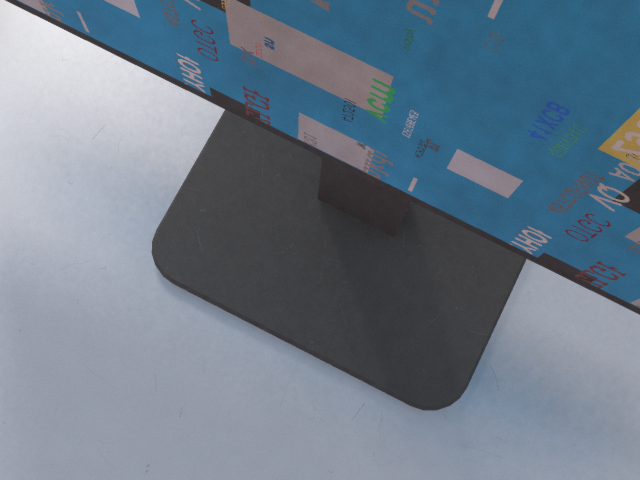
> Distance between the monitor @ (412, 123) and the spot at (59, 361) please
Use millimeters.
about 305 millimetres
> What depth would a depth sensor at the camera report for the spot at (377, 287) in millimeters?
about 568 millimetres
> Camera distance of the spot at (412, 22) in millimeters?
about 292 millimetres
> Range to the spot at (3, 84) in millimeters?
about 601 millimetres
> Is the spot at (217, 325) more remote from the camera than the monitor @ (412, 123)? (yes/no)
yes
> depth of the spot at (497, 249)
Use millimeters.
about 577 millimetres
